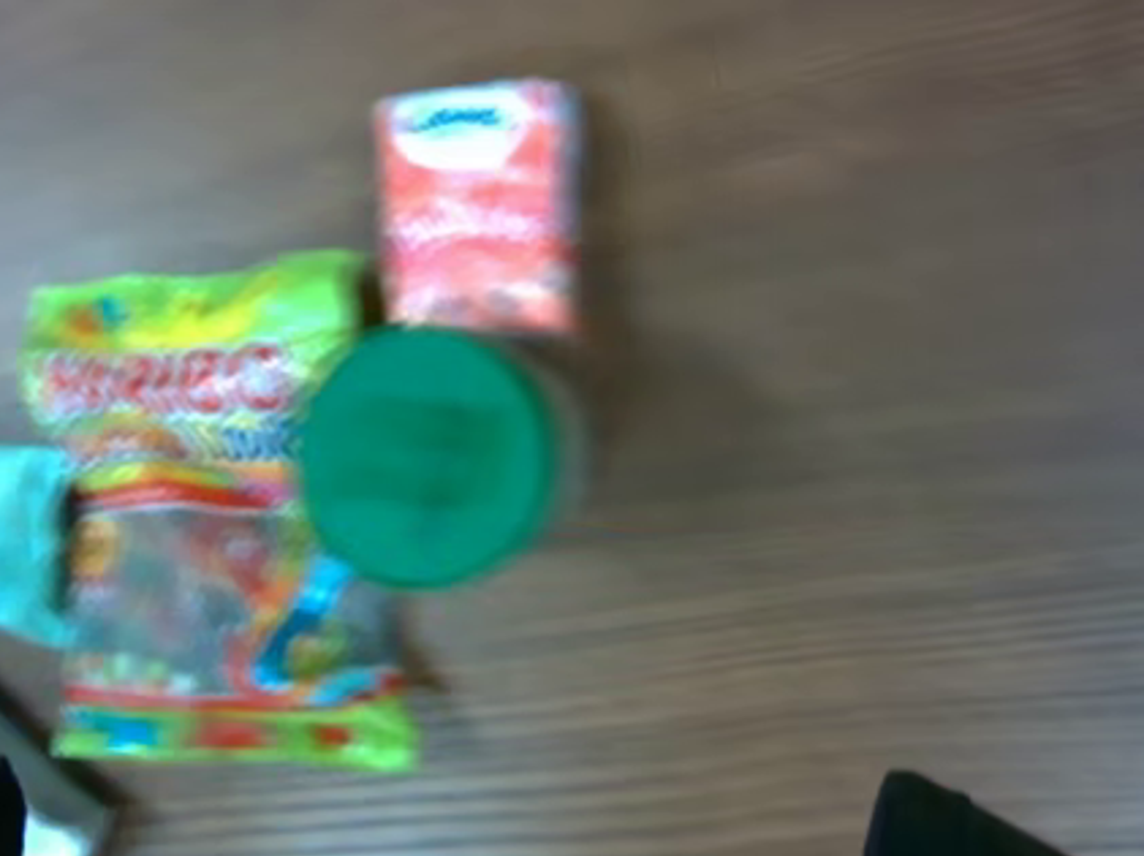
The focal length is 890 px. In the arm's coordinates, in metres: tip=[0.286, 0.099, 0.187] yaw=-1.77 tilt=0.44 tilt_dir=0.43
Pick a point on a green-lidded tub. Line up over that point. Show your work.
Green-lidded tub: pixel (430, 452)
Going straight down, the gripper lands at: (611, 552)
Error right in the image ≈ -0.037 m
Error up in the image ≈ 0.034 m
Image right, in the arm's axes = (cos(yaw), sin(yaw)) = (cos(-1.77), sin(-1.77)) = (-0.198, -0.980)
Image up, in the arm's axes = (-sin(yaw), cos(yaw)) = (0.980, -0.198)
Move = error right * image right + error up * image up = -0.037 * (-0.198, -0.980) + 0.034 * (0.980, -0.198) = (0.041, 0.030) m
New position = tip + move = (0.286, 0.099) + (0.041, 0.030) = (0.327, 0.129) m
Length of the move = sqrt(0.041^2 + 0.030^2) = 0.051 m
Already lined up (within 0.02 m)? 0.051 >= 0.02, so no
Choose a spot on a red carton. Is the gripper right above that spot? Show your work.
Red carton: pixel (476, 202)
Going straight down, the gripper lands at: (611, 552)
Error right in the image ≈ -0.039 m
Error up in the image ≈ 0.106 m
Image right, in the arm's axes = (cos(yaw), sin(yaw)) = (cos(-1.77), sin(-1.77)) = (-0.198, -0.980)
Image up, in the arm's axes = (-sin(yaw), cos(yaw)) = (0.980, -0.198)
Move = error right * image right + error up * image up = -0.039 * (-0.198, -0.980) + 0.106 * (0.980, -0.198) = (0.112, 0.017) m
New position = tip + move = (0.286, 0.099) + (0.112, 0.017) = (0.398, 0.116) m
Length of the move = sqrt(0.112^2 + 0.017^2) = 0.113 m
Lined up (within 0.02 m)? 0.113 >= 0.02, so no
